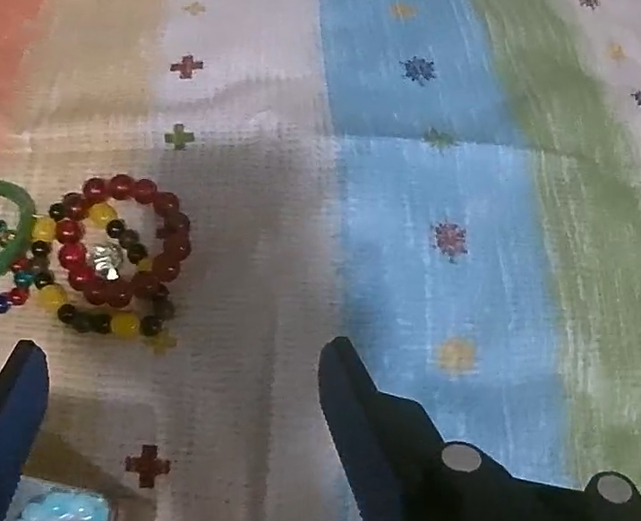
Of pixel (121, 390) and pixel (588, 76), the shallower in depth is pixel (121, 390).
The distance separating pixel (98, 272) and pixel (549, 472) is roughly 24.3 cm.
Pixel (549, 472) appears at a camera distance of 23.8 cm.
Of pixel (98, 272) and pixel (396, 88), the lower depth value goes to pixel (98, 272).
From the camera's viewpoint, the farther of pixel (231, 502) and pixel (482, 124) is pixel (482, 124).
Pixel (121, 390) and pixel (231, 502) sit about 7.1 cm from each other.
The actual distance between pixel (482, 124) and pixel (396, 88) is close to 5.7 cm.
